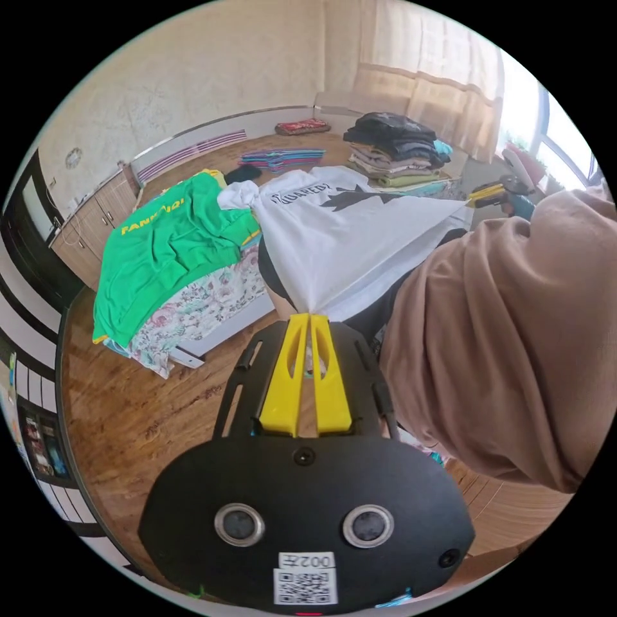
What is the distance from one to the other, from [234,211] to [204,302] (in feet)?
1.24

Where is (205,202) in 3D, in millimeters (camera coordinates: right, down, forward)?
(-409, -425, 549)

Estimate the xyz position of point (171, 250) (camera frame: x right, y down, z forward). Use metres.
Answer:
(-0.465, -0.204, 0.470)

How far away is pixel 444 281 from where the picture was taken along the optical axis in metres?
0.24

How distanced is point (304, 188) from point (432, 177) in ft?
3.62

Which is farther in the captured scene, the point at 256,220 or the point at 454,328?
the point at 256,220

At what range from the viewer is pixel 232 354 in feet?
3.60

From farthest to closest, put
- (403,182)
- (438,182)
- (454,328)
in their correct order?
(438,182) > (403,182) > (454,328)

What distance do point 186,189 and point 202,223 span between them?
1.478ft

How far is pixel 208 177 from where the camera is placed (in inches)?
26.30

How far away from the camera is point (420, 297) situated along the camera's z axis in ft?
0.84

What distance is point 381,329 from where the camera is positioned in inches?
10.92

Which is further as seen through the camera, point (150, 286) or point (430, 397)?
point (150, 286)

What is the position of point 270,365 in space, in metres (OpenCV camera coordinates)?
(-0.020, 0.025, 0.082)

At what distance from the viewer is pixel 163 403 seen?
2.983 ft

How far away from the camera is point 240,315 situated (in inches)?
36.86

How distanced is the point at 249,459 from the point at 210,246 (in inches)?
25.66

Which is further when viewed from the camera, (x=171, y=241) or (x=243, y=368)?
(x=171, y=241)

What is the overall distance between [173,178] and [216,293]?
1.73m

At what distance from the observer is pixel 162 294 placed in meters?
0.50

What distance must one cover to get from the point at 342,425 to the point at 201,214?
2.334 ft

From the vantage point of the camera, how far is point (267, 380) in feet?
0.25

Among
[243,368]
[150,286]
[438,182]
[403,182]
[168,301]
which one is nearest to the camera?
[243,368]
